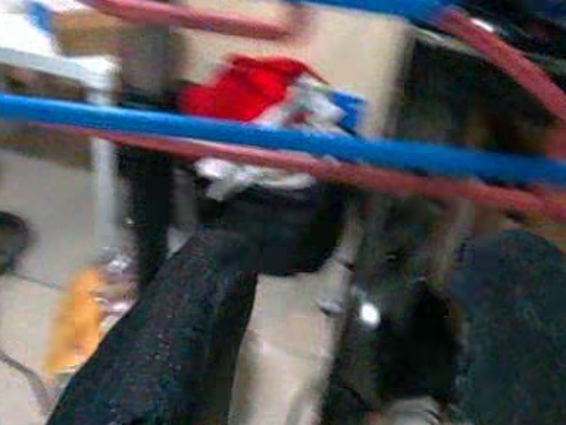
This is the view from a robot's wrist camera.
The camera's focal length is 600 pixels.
Next, the distance between pixel 55,333 and pixel 430,409. (in cm) Return JSON.
=> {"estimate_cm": 65.6}
Which one is closer up, pixel 359,277 or pixel 527,294? Return JSON.
=> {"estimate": "pixel 527,294"}
I'm trying to tell which is farther from the camera, pixel 535,356 or pixel 375,208. Return JSON.
=> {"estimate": "pixel 375,208"}
How far apart are pixel 375,208 and pixel 359,277 in real space, point to point, in cm? Return JSON.
=> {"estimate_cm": 10.9}
Need depth of pixel 55,333 from the camera. (in cm) Return JSON.
=> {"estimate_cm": 100.3}
Distance between pixel 44,363 and pixel 527,294 please
(in cm) Return JSON.
=> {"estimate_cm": 111.5}
